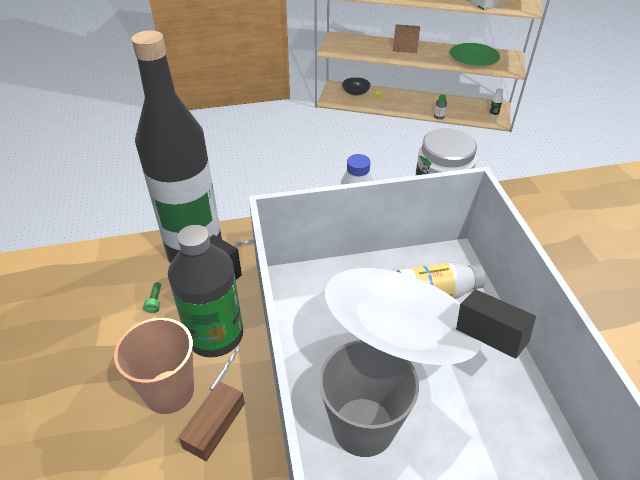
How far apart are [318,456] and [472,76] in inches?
97.37

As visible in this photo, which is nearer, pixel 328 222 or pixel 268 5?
pixel 328 222

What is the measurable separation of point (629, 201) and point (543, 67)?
217.8 centimetres

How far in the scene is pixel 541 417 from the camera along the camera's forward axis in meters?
0.58

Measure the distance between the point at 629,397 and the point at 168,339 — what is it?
44.1 centimetres

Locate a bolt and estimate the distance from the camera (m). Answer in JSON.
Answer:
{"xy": [153, 299], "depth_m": 0.672}

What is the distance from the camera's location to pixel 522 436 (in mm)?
566

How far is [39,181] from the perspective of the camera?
6.919 feet

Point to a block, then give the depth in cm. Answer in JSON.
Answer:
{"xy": [495, 323], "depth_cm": 53.2}

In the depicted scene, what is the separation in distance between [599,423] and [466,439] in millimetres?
125

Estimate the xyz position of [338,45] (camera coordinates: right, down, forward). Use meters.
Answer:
(0.079, -0.832, 2.374)

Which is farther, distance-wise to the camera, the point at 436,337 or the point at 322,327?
the point at 322,327

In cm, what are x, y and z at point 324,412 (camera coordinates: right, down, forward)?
(0.5, 18.2, 58.4)

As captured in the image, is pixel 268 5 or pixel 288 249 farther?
pixel 268 5

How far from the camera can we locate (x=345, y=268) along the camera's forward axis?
2.392ft

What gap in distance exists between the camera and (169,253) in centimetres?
71.8

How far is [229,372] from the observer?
622mm

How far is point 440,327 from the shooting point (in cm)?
58.3

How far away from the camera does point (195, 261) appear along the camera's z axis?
1.799 feet
